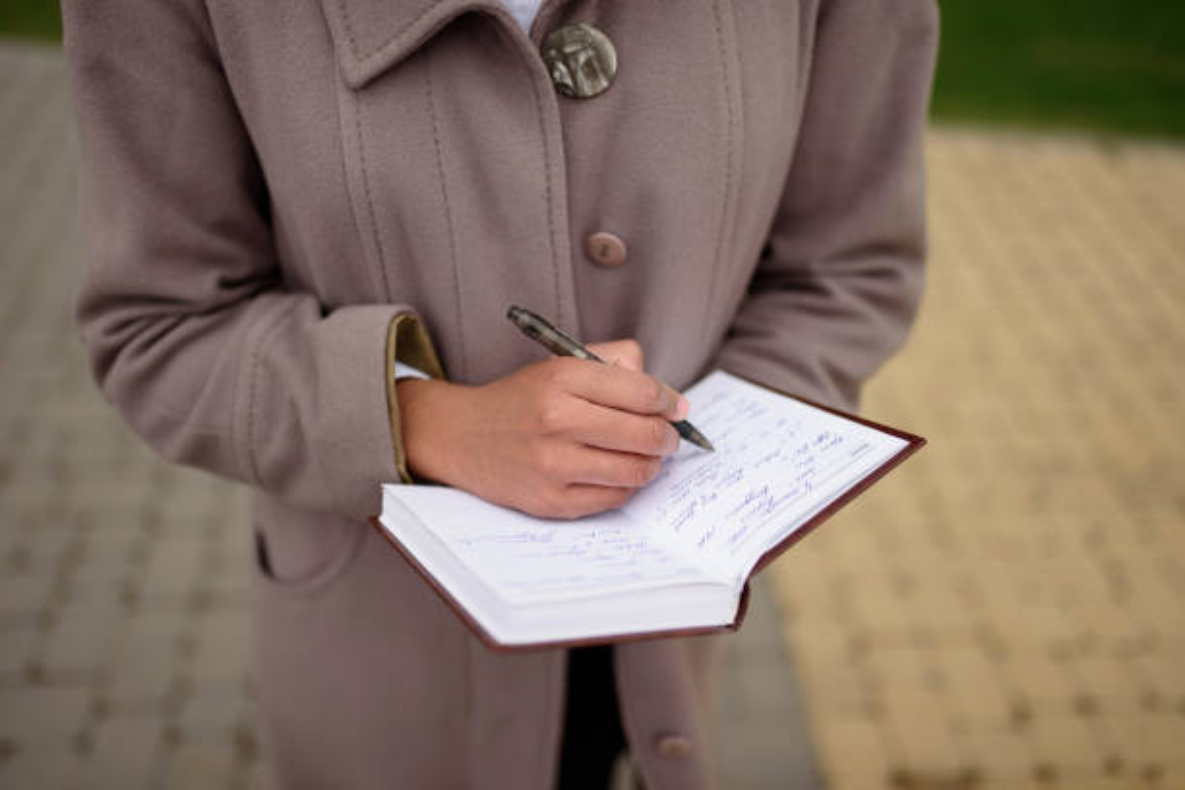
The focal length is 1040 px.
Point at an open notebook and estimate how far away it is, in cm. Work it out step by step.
Pixel: (653, 529)
Edge pixels: (440, 591), (920, 440)
Apparent span = √((920 − 440)² + (591 − 440)²) = 503 px
Actual span ≈ 22.6 cm
Distance from the camera = focal length × actual span ÷ apparent span = 1040 × 22.6 ÷ 503 = 46.7 cm
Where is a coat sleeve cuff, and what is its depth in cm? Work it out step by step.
Pixel: (415, 357)
Edge pixels: (399, 479), (413, 312)
Apparent span = √((413 − 399)² + (479 − 312)²) = 168 px
Actual span ≈ 8.6 cm
Distance from the camera = focal length × actual span ÷ apparent span = 1040 × 8.6 ÷ 168 = 53.2 cm
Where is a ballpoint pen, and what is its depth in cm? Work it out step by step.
Pixel: (583, 353)
Edge pixels: (510, 308), (715, 448)
Apparent span = √((715 − 510)² + (448 − 308)²) = 248 px
Actual span ≈ 11.8 cm
Distance from the camera = focal length × actual span ÷ apparent span = 1040 × 11.8 ÷ 248 = 49.5 cm
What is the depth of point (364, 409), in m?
0.503
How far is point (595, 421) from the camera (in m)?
0.467
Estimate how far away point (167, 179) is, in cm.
51.0
